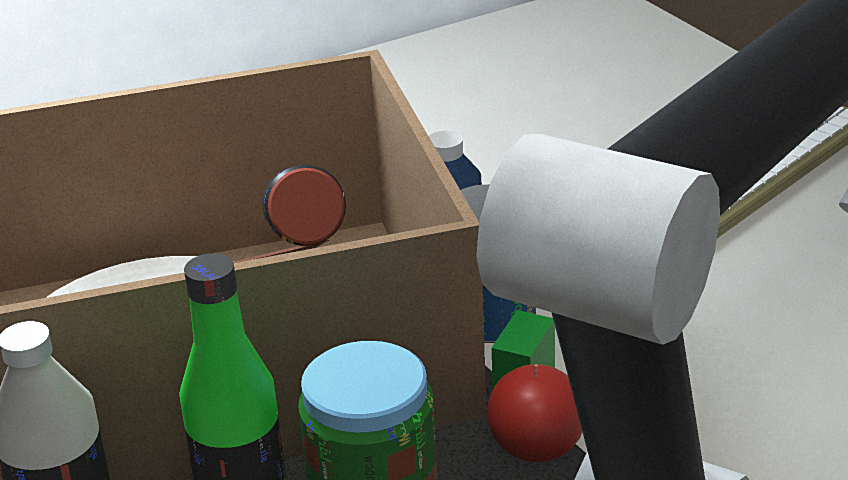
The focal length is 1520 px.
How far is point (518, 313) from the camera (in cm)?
117.5
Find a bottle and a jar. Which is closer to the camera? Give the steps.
Bottle: pixel (226, 384), depth ≈ 93.6 cm
Jar: pixel (304, 205), depth ≈ 114.8 cm
Comparison: 93.6 < 114.8
Closer to the camera: bottle
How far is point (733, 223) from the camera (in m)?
1.353
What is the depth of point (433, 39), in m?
1.718
